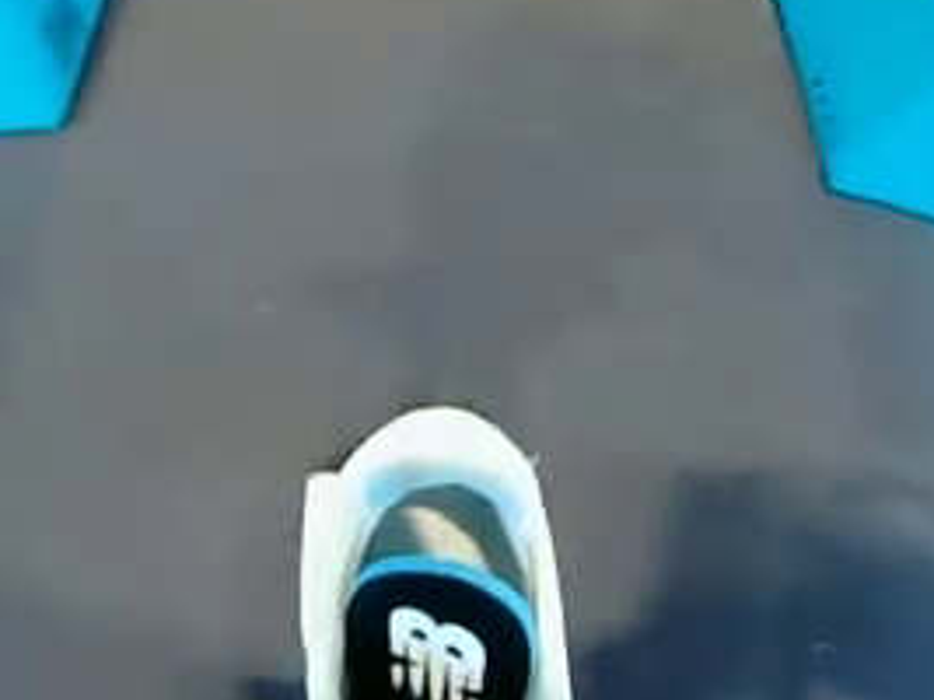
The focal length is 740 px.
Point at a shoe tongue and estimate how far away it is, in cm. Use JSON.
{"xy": [439, 631], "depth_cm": 20.2}
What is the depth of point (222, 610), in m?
0.290
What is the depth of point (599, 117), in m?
0.338
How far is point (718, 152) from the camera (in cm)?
34.0
